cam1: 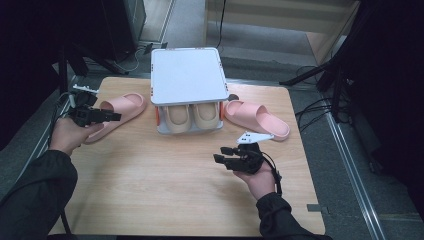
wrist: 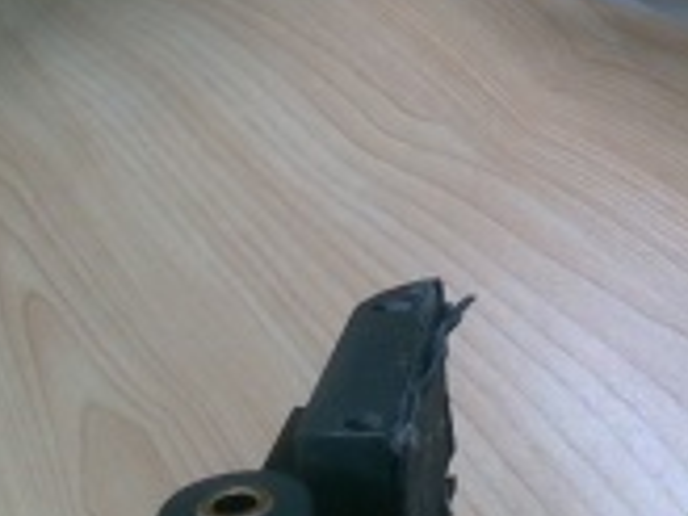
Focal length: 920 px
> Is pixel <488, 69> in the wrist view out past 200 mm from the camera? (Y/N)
Y
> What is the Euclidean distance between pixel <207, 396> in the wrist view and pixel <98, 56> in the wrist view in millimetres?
approx 193 mm
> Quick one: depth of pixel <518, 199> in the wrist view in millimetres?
Its depth is about 252 mm.
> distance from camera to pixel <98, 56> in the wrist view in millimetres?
395 mm or so.
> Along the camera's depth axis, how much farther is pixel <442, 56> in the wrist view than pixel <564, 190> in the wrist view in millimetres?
59 mm farther.
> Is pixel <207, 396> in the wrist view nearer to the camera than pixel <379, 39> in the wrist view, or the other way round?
It looks like pixel <207, 396> in the wrist view is nearer.
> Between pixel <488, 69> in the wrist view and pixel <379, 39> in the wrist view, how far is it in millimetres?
Best guess: 50 mm.
